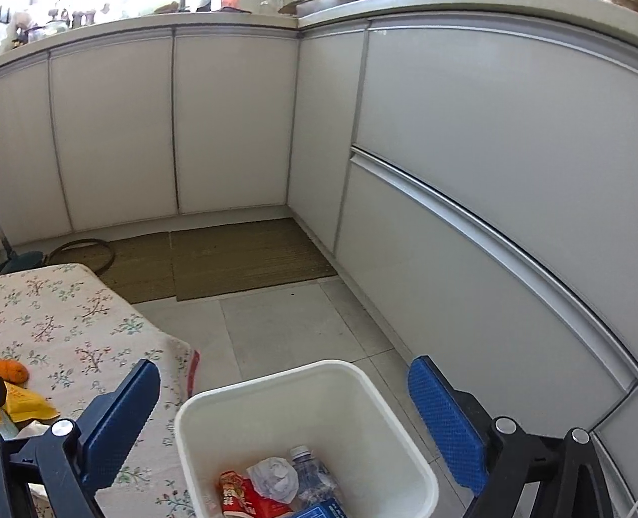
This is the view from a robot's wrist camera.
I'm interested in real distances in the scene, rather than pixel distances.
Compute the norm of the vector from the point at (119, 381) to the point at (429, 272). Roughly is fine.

52 cm.

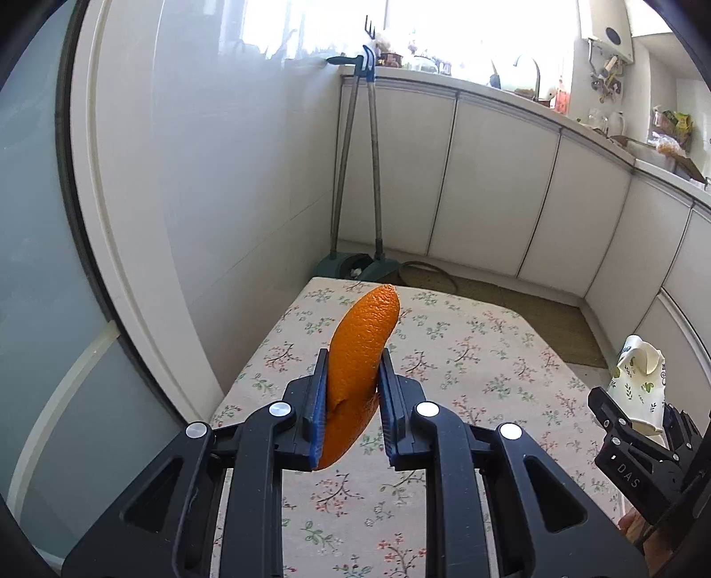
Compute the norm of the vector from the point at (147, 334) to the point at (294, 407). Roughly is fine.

20 cm.

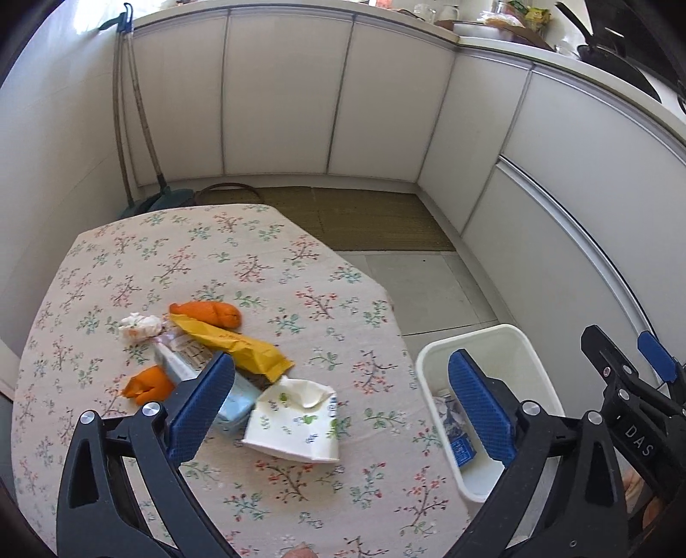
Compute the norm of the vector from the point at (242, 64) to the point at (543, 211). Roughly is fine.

97 cm.

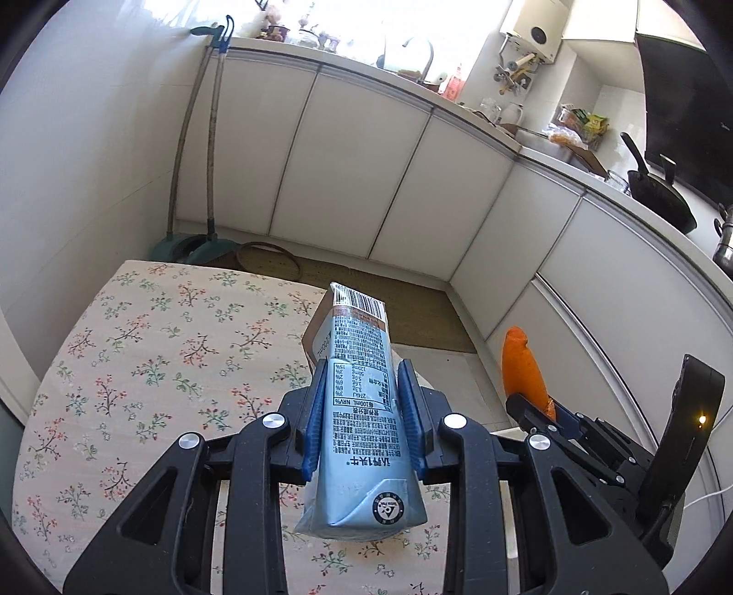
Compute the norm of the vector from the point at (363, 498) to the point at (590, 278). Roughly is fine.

81 cm.

